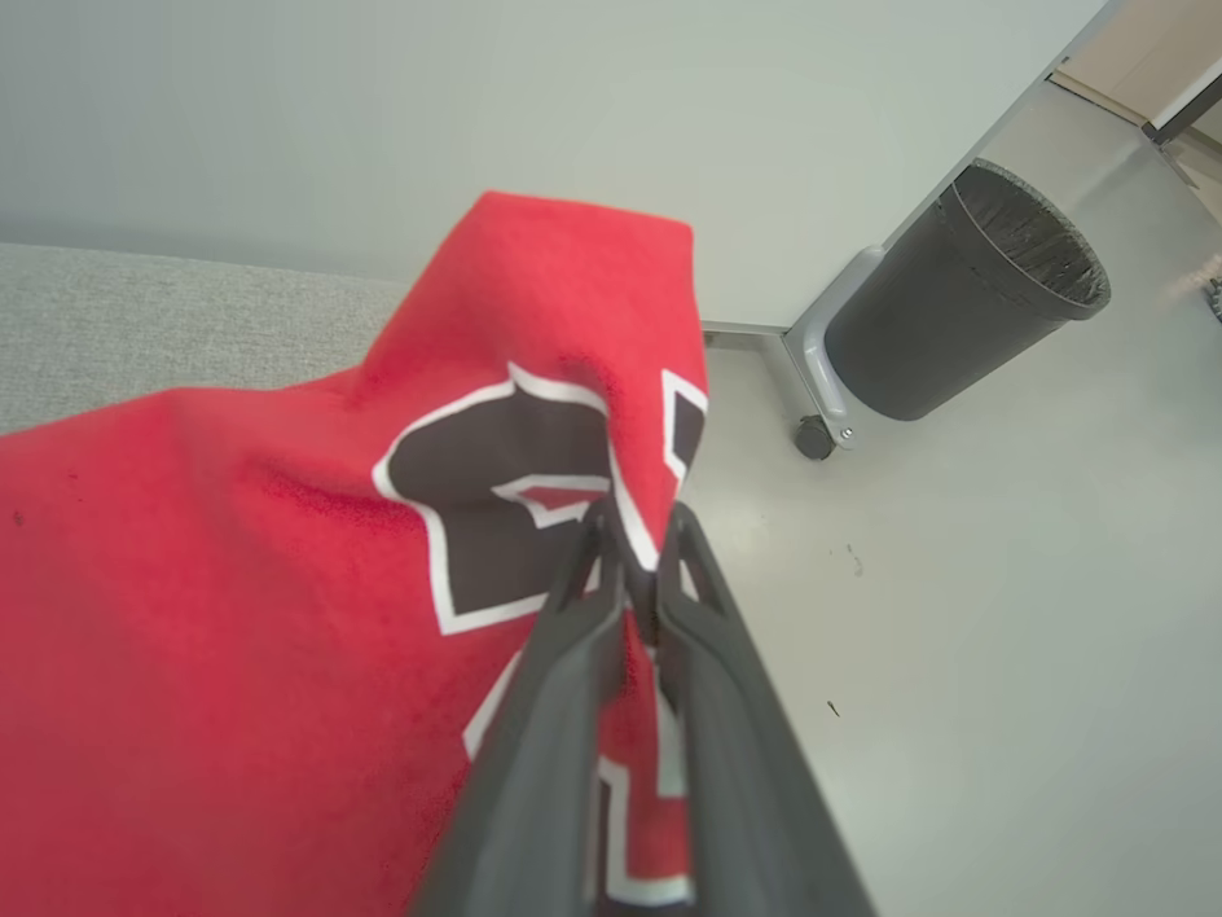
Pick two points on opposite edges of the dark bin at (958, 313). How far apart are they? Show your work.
Physical size ~ 40.6 cm
Opposite edges: (867, 404), (1060, 212)
Size in the image = sqrt((1060 - 867)**2 + (404 - 212)**2) = 272 px
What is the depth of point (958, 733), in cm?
82.2
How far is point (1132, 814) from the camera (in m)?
0.866
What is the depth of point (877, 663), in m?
0.829
